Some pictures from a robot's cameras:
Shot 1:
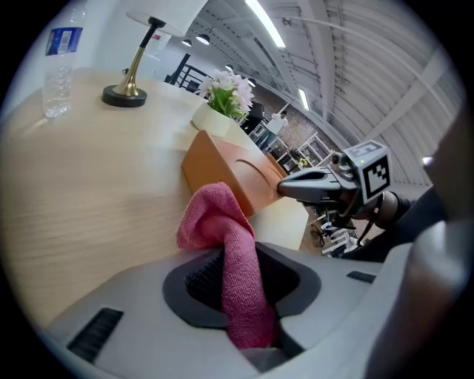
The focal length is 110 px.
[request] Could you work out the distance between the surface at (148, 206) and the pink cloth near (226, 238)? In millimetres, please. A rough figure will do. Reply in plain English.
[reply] I'd say 106mm.
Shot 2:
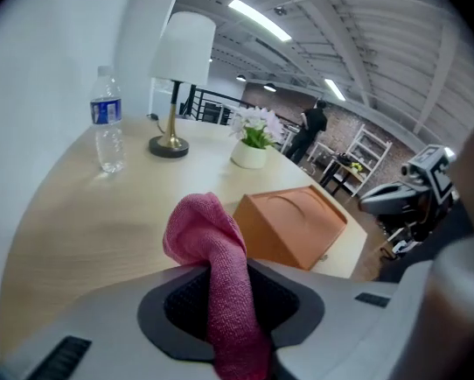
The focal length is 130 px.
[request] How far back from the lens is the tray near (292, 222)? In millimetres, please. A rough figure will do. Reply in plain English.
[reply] Roughly 208mm from the viewpoint.
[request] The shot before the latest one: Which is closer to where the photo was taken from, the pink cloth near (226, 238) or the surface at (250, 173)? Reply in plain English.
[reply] Going with the pink cloth near (226, 238).
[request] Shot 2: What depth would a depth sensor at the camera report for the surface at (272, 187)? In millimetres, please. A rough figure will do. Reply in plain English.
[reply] Close to 434mm.
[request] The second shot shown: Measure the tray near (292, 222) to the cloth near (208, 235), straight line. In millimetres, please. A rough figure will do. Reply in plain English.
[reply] Roughly 160mm.
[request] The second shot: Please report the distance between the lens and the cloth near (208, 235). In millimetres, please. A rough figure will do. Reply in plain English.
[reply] 97mm from the camera.
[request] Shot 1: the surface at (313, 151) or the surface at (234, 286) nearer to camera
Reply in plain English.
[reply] Going with the surface at (234, 286).
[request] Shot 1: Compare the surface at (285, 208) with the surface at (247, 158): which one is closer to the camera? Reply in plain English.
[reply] The surface at (247, 158) is in front.
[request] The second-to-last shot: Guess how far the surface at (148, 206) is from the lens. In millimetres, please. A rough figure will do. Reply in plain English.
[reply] It's roughly 118mm from the lens.
